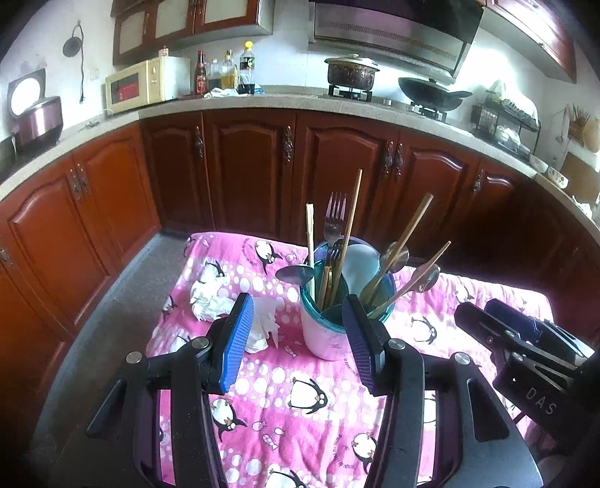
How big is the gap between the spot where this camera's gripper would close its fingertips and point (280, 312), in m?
0.242

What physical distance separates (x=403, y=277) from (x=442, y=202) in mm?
720

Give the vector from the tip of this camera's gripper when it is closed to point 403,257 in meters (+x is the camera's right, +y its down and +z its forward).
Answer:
(0.128, -0.021, 0.126)

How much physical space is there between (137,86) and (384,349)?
1.537m

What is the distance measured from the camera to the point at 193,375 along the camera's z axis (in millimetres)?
62

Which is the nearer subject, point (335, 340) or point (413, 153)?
point (335, 340)

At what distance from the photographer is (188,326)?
1.042 ft

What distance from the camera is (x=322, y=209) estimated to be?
1.015m

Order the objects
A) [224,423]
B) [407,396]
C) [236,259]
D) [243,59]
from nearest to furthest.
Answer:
[407,396] → [224,423] → [236,259] → [243,59]

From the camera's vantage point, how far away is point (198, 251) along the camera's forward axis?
1.378 feet

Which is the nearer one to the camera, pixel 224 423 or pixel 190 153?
pixel 224 423

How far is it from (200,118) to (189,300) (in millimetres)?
813

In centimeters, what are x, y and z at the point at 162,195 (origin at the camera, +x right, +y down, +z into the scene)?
(-73.5, -27.6, 109.7)

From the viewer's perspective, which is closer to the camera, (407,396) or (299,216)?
(407,396)

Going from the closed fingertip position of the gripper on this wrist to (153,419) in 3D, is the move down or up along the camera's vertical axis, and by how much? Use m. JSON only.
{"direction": "down", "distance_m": 0.024}

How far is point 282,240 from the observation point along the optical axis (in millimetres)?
1169

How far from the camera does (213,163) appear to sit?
0.949 metres

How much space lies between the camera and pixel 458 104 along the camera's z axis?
0.731 meters

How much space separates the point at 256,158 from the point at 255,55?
79.6 centimetres

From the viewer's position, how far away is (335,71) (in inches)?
31.16

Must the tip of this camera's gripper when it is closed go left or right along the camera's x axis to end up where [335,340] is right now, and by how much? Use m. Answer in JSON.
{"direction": "right", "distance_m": 0.044}

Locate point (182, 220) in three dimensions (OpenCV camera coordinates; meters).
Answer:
(-0.651, -0.141, 1.195)

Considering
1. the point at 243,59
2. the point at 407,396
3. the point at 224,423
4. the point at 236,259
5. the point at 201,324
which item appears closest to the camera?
the point at 407,396

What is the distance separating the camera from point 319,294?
30.3 cm

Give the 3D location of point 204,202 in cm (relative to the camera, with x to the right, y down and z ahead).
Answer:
(-46.4, -21.6, 109.2)

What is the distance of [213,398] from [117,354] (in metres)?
0.843

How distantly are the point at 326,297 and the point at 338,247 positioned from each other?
70 mm
